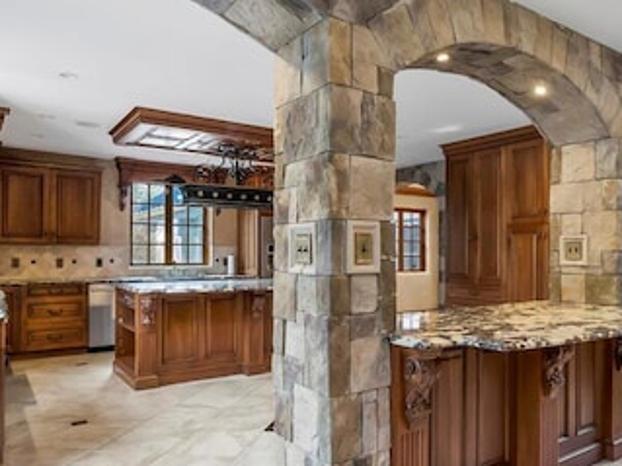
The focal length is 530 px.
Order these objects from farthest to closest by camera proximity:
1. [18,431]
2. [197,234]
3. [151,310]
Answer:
[197,234] → [151,310] → [18,431]

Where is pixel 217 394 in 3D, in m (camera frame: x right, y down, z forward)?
(-0.76, 1.40, 4.69)

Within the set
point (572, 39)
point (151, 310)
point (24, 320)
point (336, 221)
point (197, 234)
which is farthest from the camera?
point (197, 234)

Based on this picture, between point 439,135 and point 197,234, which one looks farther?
point 197,234

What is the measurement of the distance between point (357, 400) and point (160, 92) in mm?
3193

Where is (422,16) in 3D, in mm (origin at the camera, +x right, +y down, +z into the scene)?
(489, -927, 2215)

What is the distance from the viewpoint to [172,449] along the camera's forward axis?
347 centimetres

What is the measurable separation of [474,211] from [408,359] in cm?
419

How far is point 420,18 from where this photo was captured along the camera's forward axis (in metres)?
2.21

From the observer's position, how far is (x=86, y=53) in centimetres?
354

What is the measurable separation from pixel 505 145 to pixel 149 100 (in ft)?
11.6

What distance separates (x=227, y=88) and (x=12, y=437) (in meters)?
2.81

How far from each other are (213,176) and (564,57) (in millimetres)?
5638

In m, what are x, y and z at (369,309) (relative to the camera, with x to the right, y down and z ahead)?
(0.24, 0.29, 2.02)

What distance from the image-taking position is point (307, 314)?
6.68 feet

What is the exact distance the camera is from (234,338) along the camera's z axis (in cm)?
541

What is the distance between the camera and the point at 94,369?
5.88m

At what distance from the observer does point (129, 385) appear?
512 cm

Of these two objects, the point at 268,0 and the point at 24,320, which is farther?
the point at 24,320

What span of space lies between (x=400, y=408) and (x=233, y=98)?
306cm

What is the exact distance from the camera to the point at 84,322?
6.83m

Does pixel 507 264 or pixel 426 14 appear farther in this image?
pixel 507 264

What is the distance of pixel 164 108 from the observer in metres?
4.81
